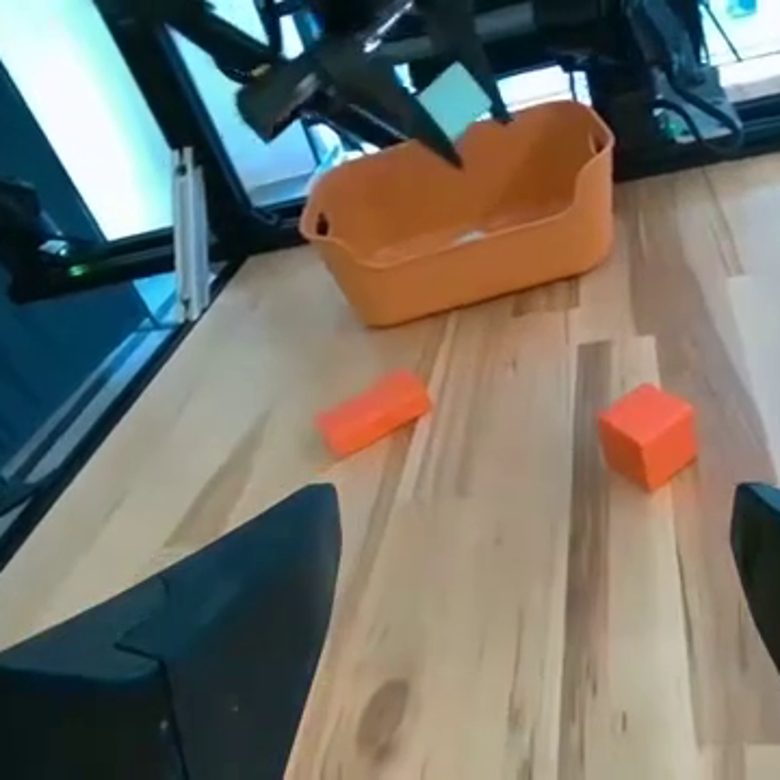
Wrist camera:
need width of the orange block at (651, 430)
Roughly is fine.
4 centimeters
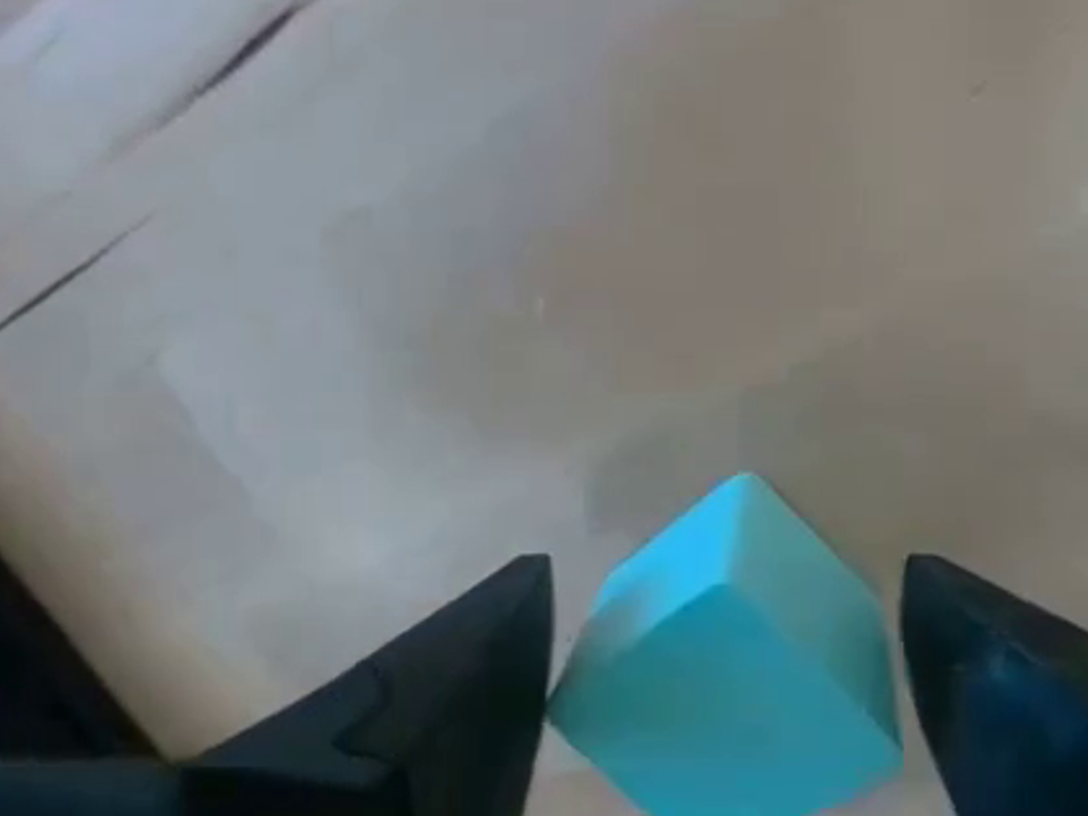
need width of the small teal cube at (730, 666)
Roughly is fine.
4 centimeters
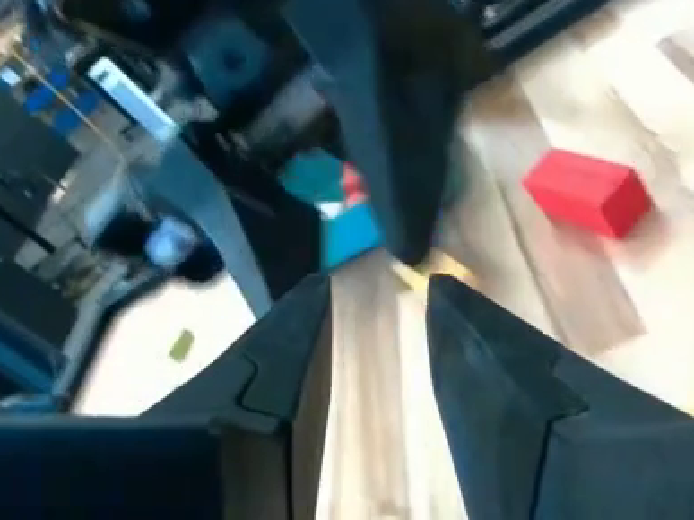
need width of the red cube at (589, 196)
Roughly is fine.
4 centimeters
